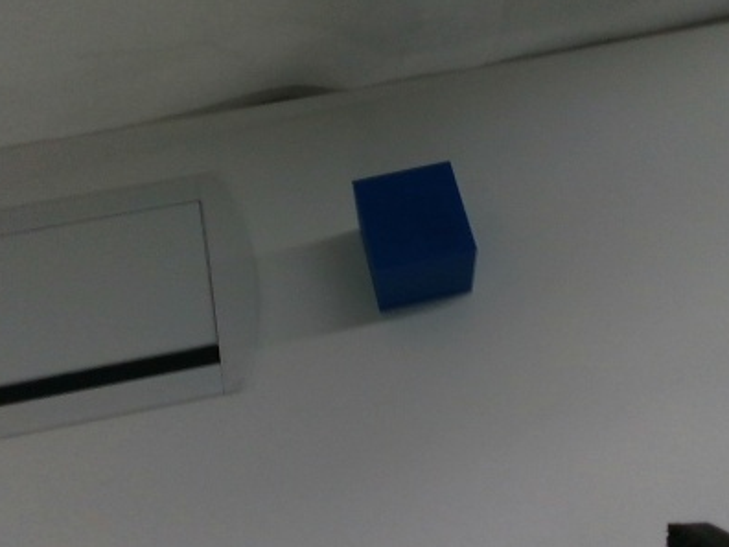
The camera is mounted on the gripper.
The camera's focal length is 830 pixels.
For this image, determine the depth of the point at x=704, y=232.
0.40 m
For this image, determine the depth of the point at x=335, y=485.
0.39 m
For this image, determine the depth of the point at x=19, y=483.
0.42 m
